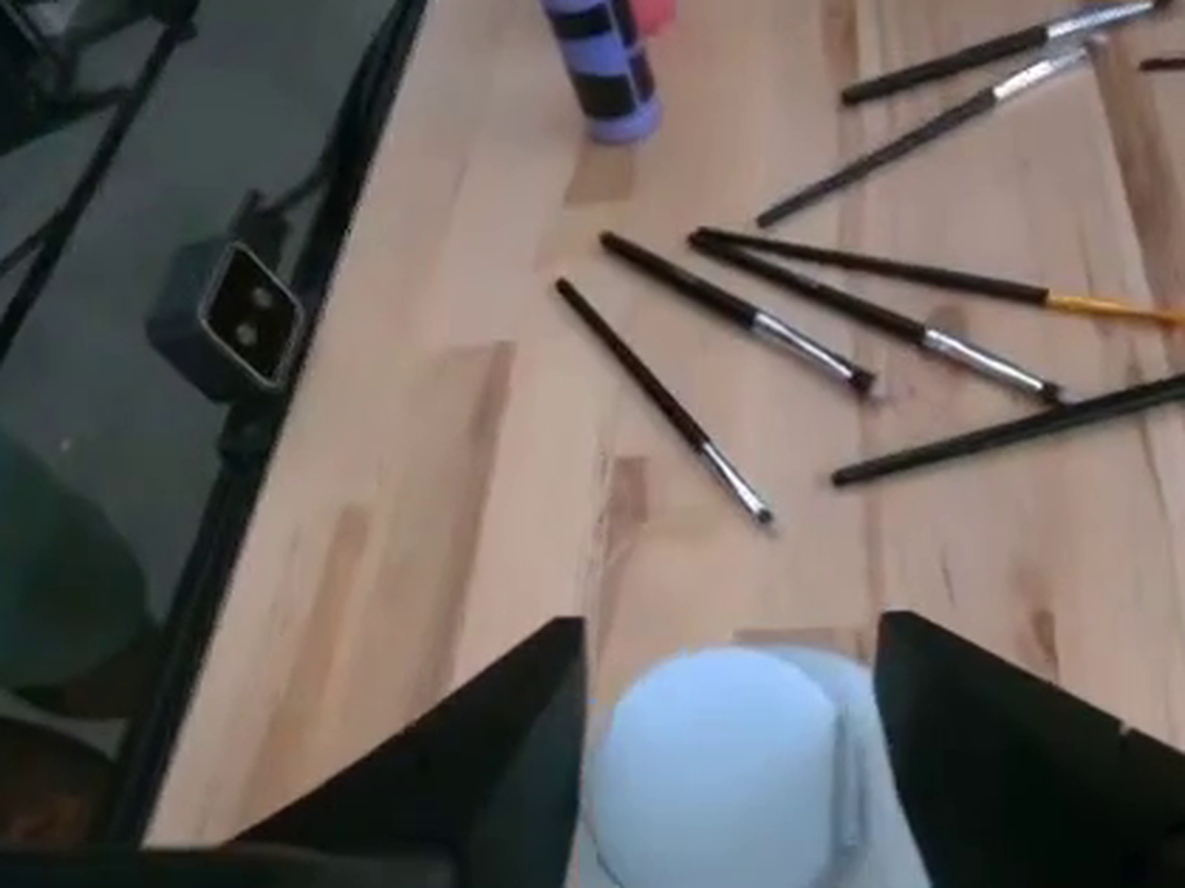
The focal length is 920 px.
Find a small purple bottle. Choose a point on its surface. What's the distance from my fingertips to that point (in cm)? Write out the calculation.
Where the fingertips would meet: at (749, 645), depth ≈ 10.9 cm
Small purple bottle: at (581, 26), depth ≈ 35.3 cm
Forward = object depth − fingertip depth = 35.3 − 10.9 = 24.4 cm
Right of the fingertips ≈ -4.1 cm
Down from the fingertips ≈ -19.8 cm
Straight-line distance = √(forward² + right² + down²) = √(24.4² + (-4.1)² + (-19.8)²) = 31.7 cm
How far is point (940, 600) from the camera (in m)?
0.261
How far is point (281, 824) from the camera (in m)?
0.060
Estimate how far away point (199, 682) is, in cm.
30.9
